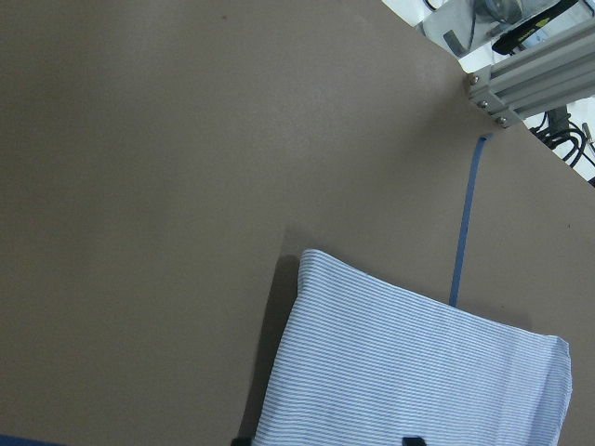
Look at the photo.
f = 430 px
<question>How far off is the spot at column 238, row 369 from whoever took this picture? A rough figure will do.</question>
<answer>around 0.27 meters</answer>
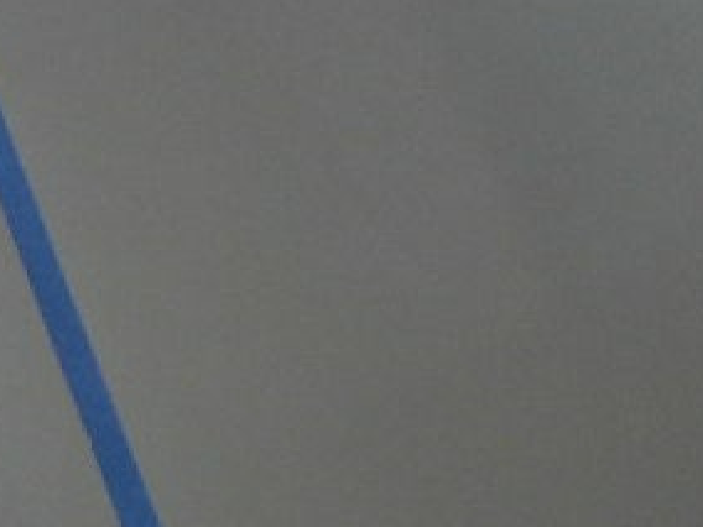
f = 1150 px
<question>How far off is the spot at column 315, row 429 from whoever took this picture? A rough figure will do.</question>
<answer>around 0.32 meters</answer>
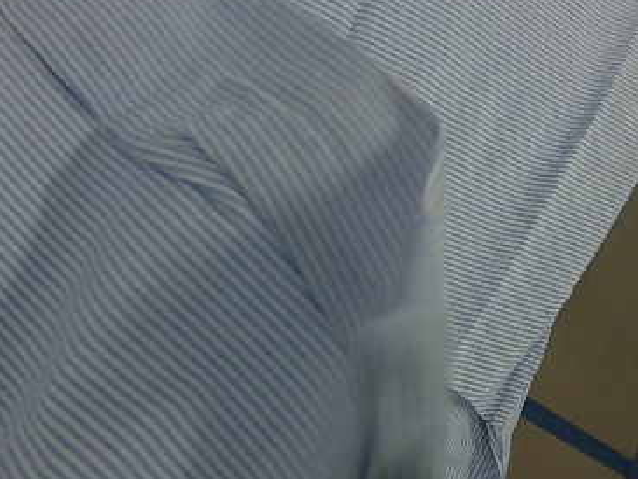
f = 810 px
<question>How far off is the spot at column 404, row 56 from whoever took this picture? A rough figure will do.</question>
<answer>around 0.31 meters</answer>
